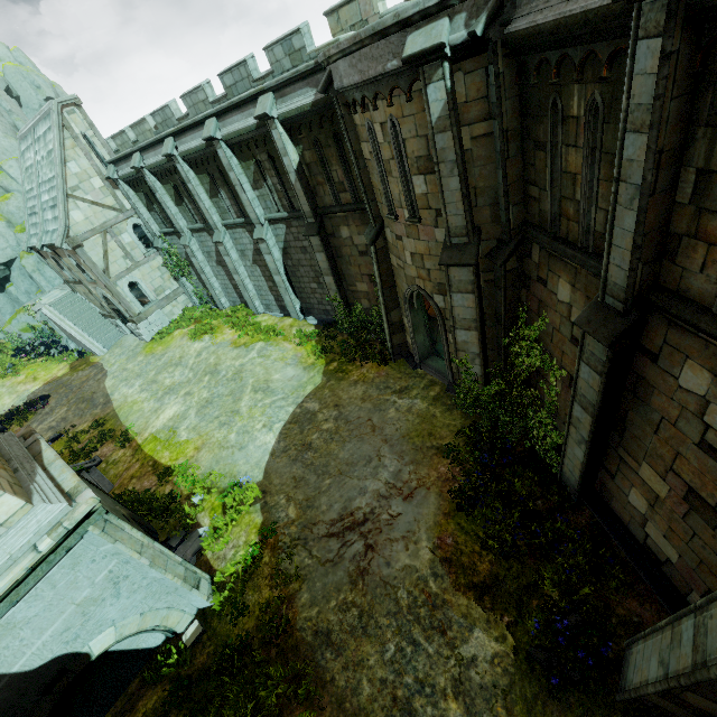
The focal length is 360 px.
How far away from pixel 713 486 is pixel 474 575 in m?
5.14

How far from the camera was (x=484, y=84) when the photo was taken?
7094mm

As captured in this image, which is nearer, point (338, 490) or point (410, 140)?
point (410, 140)

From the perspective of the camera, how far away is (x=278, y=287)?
19484mm

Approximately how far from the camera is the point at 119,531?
7.68 metres

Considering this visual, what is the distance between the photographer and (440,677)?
7.43m

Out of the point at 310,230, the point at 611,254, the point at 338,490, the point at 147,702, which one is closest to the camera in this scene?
the point at 611,254

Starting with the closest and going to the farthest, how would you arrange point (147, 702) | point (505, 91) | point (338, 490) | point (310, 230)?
point (505, 91)
point (147, 702)
point (338, 490)
point (310, 230)

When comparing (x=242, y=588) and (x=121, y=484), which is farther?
(x=121, y=484)

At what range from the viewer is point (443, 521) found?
31.9 feet

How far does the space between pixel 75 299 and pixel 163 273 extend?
8.74m

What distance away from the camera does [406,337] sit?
14891 mm

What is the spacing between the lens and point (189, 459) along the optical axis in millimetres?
14188

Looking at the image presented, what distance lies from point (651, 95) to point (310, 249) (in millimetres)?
14237

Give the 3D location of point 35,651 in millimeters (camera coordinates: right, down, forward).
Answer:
(-6174, 5596, 6848)

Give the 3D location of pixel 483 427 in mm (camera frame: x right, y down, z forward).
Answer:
(3906, 2155, 11211)

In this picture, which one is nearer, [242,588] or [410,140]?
[410,140]

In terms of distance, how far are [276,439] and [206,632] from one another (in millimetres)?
6071

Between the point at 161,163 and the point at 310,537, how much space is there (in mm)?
19428

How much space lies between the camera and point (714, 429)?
5.32 m

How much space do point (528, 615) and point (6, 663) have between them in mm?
10107

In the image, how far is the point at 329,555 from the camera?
32.5ft

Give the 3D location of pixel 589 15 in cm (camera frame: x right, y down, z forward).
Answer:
(297, -440, 460)
